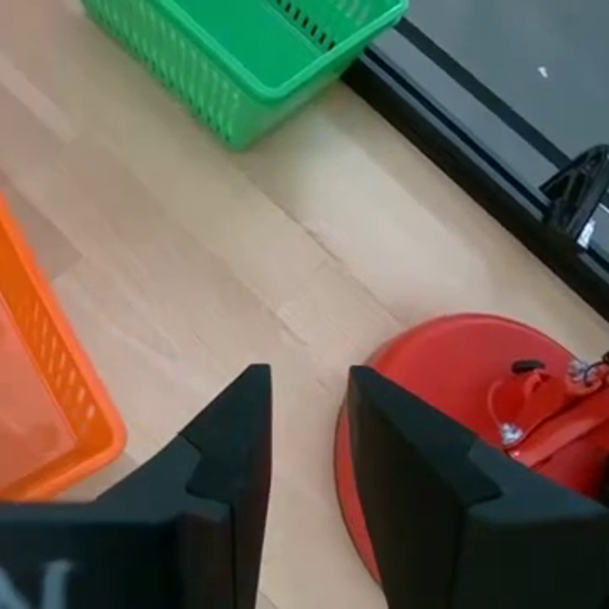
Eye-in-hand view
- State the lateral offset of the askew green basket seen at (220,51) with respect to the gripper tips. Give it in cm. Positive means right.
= -2.7
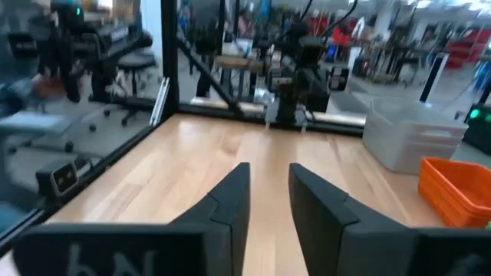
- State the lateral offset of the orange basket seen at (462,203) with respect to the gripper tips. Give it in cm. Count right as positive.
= +33.3
